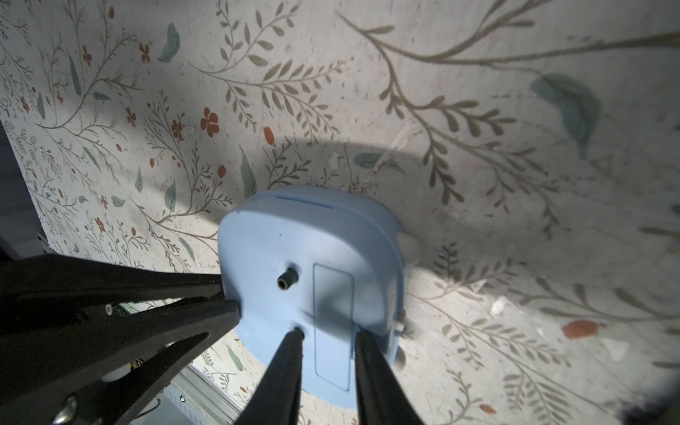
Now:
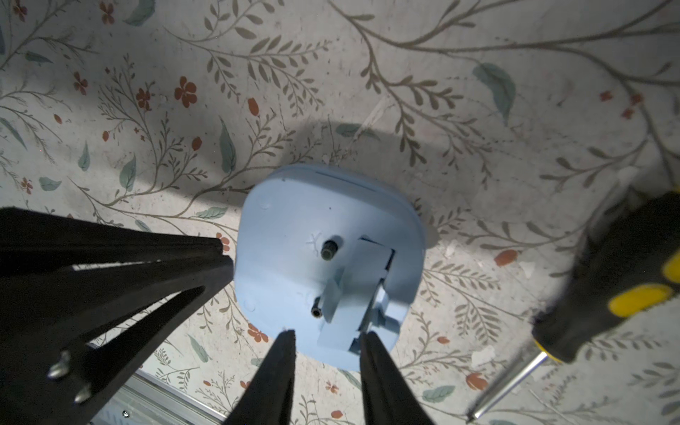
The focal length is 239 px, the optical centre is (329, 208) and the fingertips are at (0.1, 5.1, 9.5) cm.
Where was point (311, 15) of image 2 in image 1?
[322, 34]
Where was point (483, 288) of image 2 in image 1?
[545, 360]
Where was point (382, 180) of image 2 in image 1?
[407, 218]
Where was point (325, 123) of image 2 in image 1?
[342, 153]
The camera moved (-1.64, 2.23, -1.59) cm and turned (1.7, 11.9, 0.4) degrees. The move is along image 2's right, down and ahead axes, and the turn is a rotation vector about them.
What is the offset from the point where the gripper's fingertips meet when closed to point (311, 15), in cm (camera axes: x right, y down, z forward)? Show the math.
In image 1: (322, 34)
Lens distortion: small
Corrected for the turn = (322, 34) rotated by (-1.7, -11.9, -0.4) degrees = (271, 40)
Parallax in x = 271 - 311 = -40 px
Pixels from centre = 271 - 329 = -58 px
Depth = (focal length × move right - pixels from centre × move ahead) / parallax = (239 × (-1.64) - (-58) × (-1.59)) / (-40) = (-391.96 - 92.22) / (-40) = -484.18 / (-40) = 12.1 cm
Right of the camera ≈ -0.9 cm
Down from the camera ≈ -9.1 cm
From the fingertips = (right, down, depth) - fingertips = (-0.9, -9.1, 12.1) - (0.1, 5.1, 9.5) = (-1.0, -14.2, 2.6) cm
Is that point where the fingertips would close? no
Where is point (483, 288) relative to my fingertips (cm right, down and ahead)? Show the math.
In image 1: (545, 360)
Lens distortion: small
Corrected for the turn = (545, 360) rotated by (-1.7, -11.9, -0.4) degrees = (472, 346)
Parallax in y = 346 - 288 = 58 px
Pixels from centre = 346 - 208 = 138 px
Depth = (focal length × move down - pixels from centre × move ahead) / parallax = (239 × 2.23 - 138 × (-1.59)) / 58 = (532.97 - (-219.42)) / 58 = 752.39 / 58 = 13.0 cm
Right of the camera ≈ 8.4 cm
Down from the camera ≈ 4.1 cm
From the fingertips = (right, down, depth) - fingertips = (8.4, 4.1, 13.0) - (0.1, 5.1, 9.5) = (8.3, -1.0, 3.5) cm
Is that point where the fingertips would close? no
